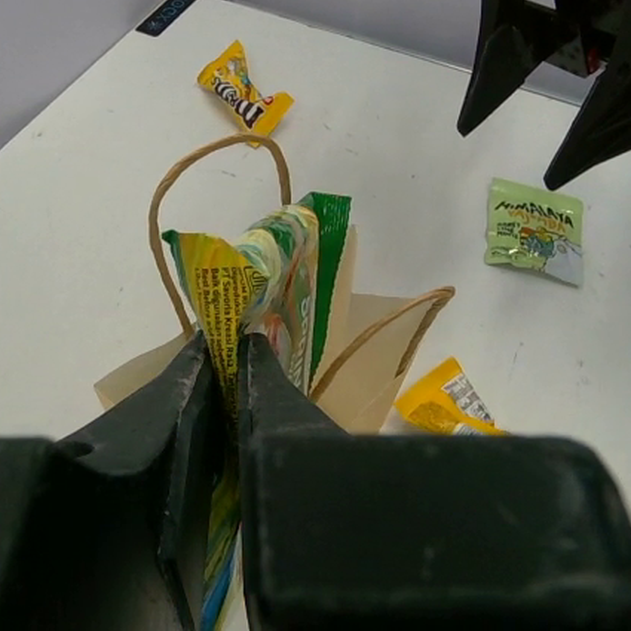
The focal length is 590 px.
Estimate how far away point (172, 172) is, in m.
0.584
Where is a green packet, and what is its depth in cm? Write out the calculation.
Location: (535, 223)
Opposite edges: (488, 219), (580, 242)
Apparent size = √((580 − 488)² + (242 − 219)²) = 95 px
True size ≈ 8.7 cm
Distance = focal length × true size / apparent size = 590 × 8.7 / 95 = 54.0 cm
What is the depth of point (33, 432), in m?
0.446
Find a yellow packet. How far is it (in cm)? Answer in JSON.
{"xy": [257, 112], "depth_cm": 60.9}
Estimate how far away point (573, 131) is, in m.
0.343
